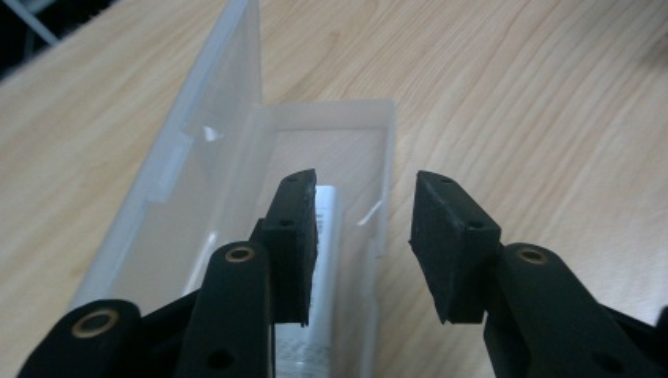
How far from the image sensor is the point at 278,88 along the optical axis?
0.22 metres

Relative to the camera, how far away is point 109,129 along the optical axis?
237 millimetres

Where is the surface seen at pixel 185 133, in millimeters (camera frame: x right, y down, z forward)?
(-41, -15, 93)

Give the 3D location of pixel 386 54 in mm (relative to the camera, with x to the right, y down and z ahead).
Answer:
(33, -84, 213)

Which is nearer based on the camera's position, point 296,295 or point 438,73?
point 296,295

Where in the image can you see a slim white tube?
(322, 268)

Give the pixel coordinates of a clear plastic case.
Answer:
[331, 142]

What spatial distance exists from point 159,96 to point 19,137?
0.12 meters

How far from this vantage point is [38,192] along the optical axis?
221 mm

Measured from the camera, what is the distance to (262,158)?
0.19 m

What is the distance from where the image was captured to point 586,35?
18.5 cm

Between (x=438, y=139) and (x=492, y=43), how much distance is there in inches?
2.98

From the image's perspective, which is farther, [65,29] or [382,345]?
[65,29]

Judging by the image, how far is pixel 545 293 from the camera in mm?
60

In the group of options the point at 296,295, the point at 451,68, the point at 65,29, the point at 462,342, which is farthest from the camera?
the point at 65,29

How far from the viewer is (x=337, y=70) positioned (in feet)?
0.71

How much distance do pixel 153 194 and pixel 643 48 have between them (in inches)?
9.11

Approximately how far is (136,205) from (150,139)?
17.1 cm

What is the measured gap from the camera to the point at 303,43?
0.779 ft
